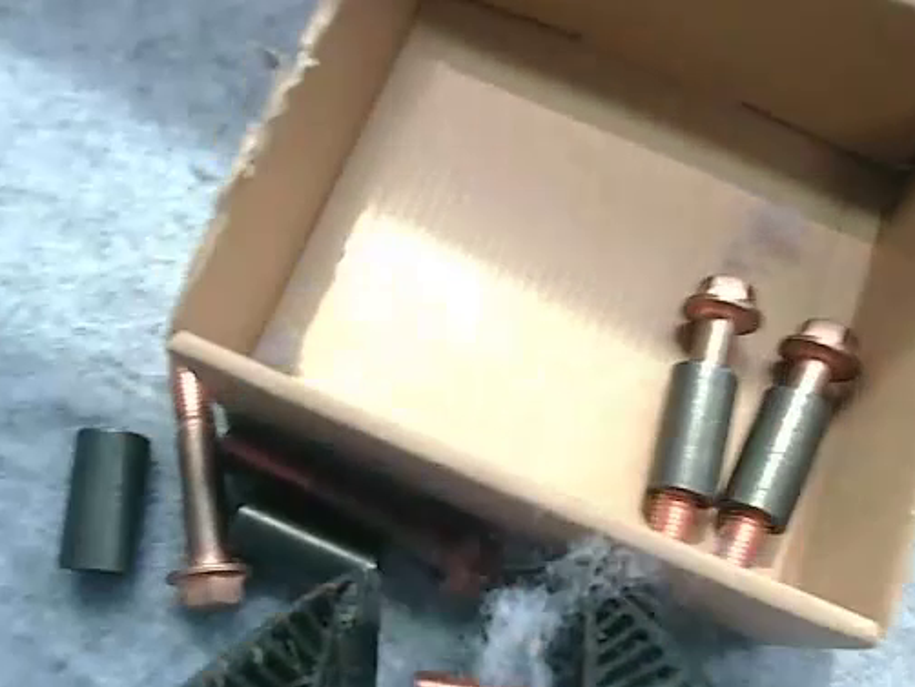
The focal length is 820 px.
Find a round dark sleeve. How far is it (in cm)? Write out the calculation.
Pixel: (104, 498)
Endpoints: (96, 572), (115, 431)
Apparent span = √((115 − 96)² + (572 − 431)²) = 142 px
Actual span ≈ 3.3 cm
Depth = focal length × actual span / apparent span = 820 × 3.3 / 142 = 19.1 cm
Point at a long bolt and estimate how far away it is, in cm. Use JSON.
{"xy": [197, 494], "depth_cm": 20.0}
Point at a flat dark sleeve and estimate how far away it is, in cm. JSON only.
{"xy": [296, 543], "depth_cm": 19.4}
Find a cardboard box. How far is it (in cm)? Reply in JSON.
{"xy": [458, 274], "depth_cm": 22.7}
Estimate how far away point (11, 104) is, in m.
0.23
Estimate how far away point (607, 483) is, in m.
0.21
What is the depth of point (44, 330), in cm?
21.8
